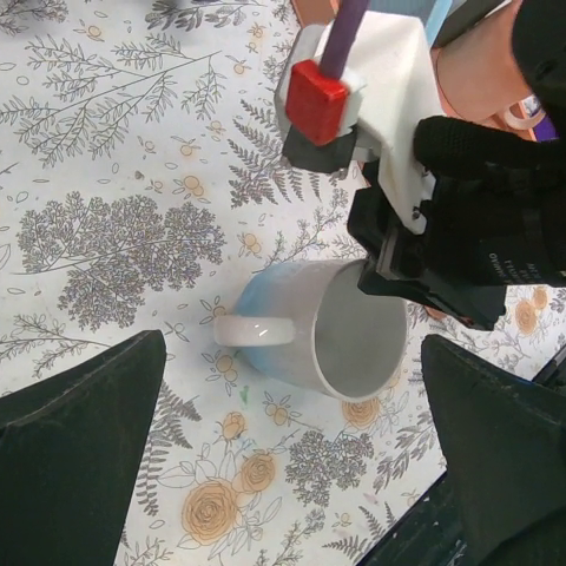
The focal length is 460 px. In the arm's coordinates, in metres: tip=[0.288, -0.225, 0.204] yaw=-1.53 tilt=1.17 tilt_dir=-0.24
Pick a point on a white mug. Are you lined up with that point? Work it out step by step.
White mug: pixel (303, 324)
Going straight down, the gripper lands at: (140, 363)
Offset right in the picture ≈ 0.063 m
Offset up in the picture ≈ 0.019 m
Picture right, in the arm's axes = (cos(yaw), sin(yaw)) = (cos(-1.53), sin(-1.53)) = (0.041, -0.999)
Picture up, in the arm's axes = (-sin(yaw), cos(yaw)) = (0.999, 0.041)
Move = offset right × picture right + offset up × picture up = 0.063 × (0.041, -0.999) + 0.019 × (0.999, 0.041) = (0.022, -0.062) m
New position = tip + move = (0.288, -0.225) + (0.022, -0.062) = (0.310, -0.287) m
Distance to move = √(0.022² + (-0.062)²) = 0.066 m
Lined up (within 0.02 m)? 0.066 ≥ 0.02, so no
